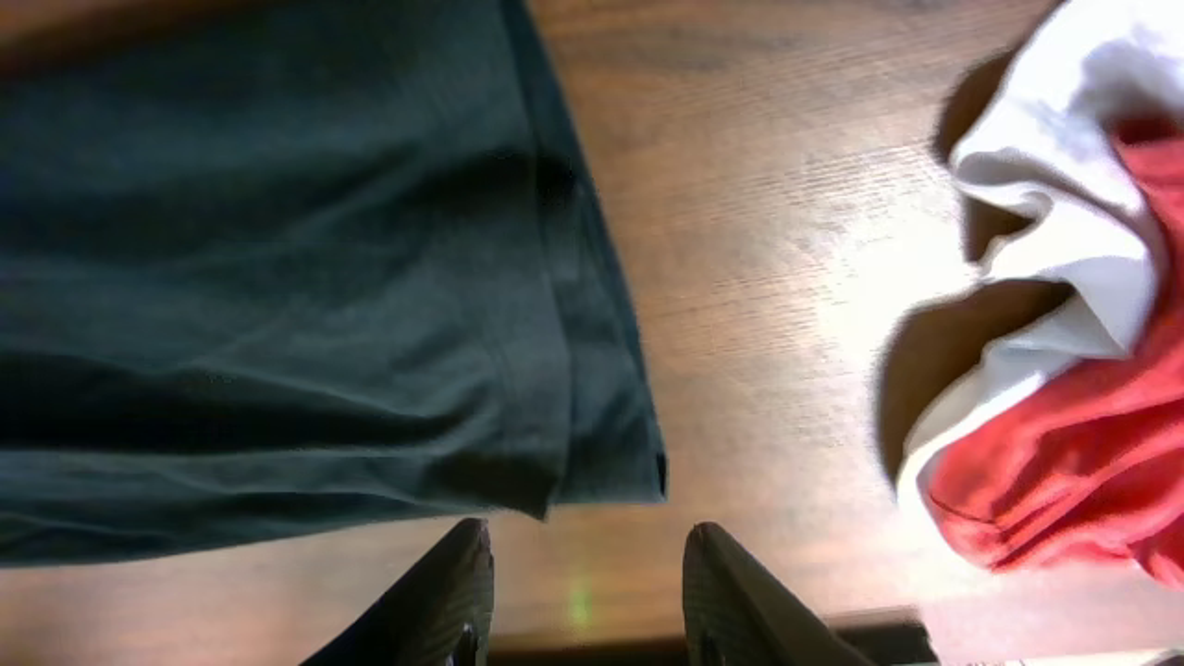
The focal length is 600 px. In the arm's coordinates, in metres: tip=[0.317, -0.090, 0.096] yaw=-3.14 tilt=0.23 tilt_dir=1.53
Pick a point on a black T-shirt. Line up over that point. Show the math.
Black T-shirt: pixel (319, 330)
Going straight down, the gripper lands at: (592, 233)
Error right in the image ~ -0.093 m
Error up in the image ~ -0.040 m
Image right, in the arm's axes = (cos(yaw), sin(yaw)) = (cos(-3.14), sin(-3.14)) = (-1.000, -0.002)
Image up, in the arm's axes = (-sin(yaw), cos(yaw)) = (0.002, -1.000)
Move = error right * image right + error up * image up = -0.093 * (-1.000, -0.002) + (-0.040) * (0.002, -1.000) = (0.093, 0.040) m
Goal = tip + move = (0.317, -0.090) + (0.093, 0.040) = (0.410, -0.050) m
Distance to move = sqrt(0.093**2 + 0.040**2) = 0.101 m
Lined up before the move (within 0.02 m)? 0.101 >= 0.02, so no
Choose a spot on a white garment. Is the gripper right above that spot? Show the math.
White garment: pixel (1096, 74)
Going straight down, the gripper lands at: (592, 233)
Error right in the image ~ 0.120 m
Error up in the image ~ 0.048 m
Image right, in the arm's axes = (cos(yaw), sin(yaw)) = (cos(-3.14), sin(-3.14)) = (-1.000, -0.002)
Image up, in the arm's axes = (-sin(yaw), cos(yaw)) = (0.002, -1.000)
Move = error right * image right + error up * image up = 0.120 * (-1.000, -0.002) + 0.048 * (0.002, -1.000) = (-0.120, -0.048) m
Goal = tip + move = (0.317, -0.090) + (-0.120, -0.048) = (0.197, -0.138) m
Distance to move = sqrt((-0.120)**2 + (-0.048)**2) = 0.129 m
Lined up (within 0.02 m)? 0.129 >= 0.02, so no
